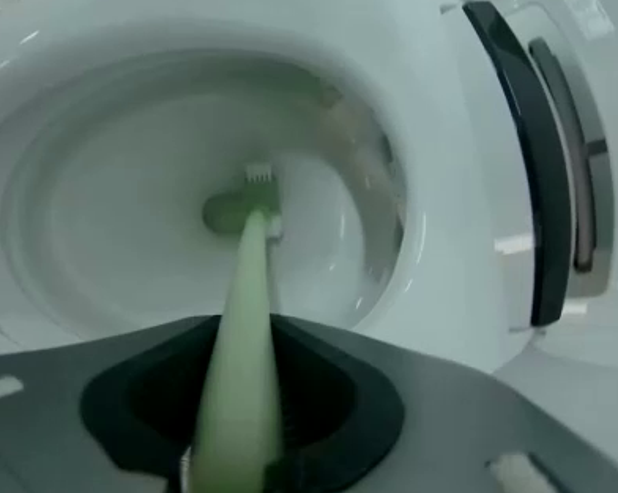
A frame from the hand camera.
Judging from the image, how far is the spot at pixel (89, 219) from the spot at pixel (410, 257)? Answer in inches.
11.2

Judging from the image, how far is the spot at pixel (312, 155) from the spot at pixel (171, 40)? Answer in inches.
8.9

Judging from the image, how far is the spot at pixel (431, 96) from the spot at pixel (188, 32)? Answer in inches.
6.8

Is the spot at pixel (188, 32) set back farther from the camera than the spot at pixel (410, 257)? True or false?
false

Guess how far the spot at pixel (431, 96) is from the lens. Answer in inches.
6.1

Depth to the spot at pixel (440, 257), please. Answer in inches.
6.7

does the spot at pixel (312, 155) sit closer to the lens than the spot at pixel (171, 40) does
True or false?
false

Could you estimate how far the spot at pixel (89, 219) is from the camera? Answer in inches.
6.6

